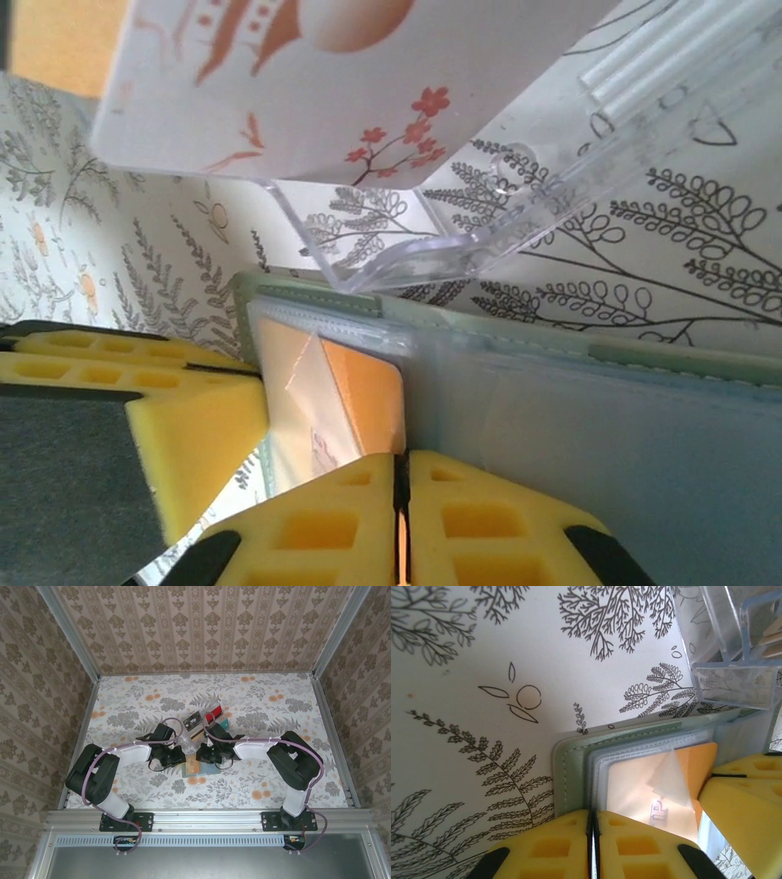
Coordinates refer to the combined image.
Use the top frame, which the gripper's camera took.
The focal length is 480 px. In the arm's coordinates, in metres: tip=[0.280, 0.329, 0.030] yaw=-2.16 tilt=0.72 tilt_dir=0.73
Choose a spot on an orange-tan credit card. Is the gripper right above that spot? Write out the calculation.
Orange-tan credit card: at (370, 397)
Going straight down, the gripper lands at: (428, 452)
Error right in the image ~ -0.013 m
Error up in the image ~ 0.011 m
Image right, in the arm's axes = (cos(yaw), sin(yaw)) = (cos(-2.16), sin(-2.16)) = (-0.556, -0.831)
Image up, in the arm's axes = (-sin(yaw), cos(yaw)) = (0.831, -0.556)
Move = error right * image right + error up * image up = -0.013 * (-0.556, -0.831) + 0.011 * (0.831, -0.556) = (0.016, 0.005) m
Target = tip + move = (0.280, 0.329) + (0.016, 0.005) = (0.296, 0.334) m
Distance to move = sqrt(0.016**2 + 0.005**2) = 0.017 m
Lined up (within 0.02 m)? 0.017 < 0.02, so yes
